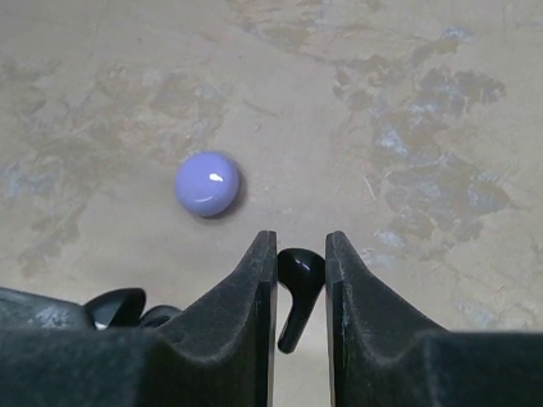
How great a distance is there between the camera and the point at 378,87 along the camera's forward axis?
37.7 centimetres

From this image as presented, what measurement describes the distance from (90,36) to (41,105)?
0.080 m

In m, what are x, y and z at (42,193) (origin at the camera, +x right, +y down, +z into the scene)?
(-0.193, -0.008, 0.439)

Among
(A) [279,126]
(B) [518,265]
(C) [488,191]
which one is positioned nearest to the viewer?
(B) [518,265]

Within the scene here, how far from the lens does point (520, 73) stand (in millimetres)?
347

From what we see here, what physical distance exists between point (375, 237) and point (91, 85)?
0.971 feet

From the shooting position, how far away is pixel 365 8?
1.329ft

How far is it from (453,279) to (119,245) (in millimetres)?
249

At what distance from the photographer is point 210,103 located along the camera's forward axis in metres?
0.419

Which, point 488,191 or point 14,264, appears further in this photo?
point 14,264

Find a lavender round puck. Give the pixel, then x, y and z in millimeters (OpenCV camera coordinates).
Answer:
(208,184), at (-45, -14, 369)

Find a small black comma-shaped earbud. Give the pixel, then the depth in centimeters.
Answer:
(296, 275), 14.5 centimeters

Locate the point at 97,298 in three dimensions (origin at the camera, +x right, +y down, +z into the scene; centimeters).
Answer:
(-6.1, 3.3, 18.1)

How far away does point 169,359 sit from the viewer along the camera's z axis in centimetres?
4.1

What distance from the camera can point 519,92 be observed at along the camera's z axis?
1.124ft

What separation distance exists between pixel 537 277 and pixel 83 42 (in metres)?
0.438

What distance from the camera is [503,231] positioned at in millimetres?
317

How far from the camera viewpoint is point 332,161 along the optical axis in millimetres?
369

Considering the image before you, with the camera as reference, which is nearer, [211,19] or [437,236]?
[437,236]
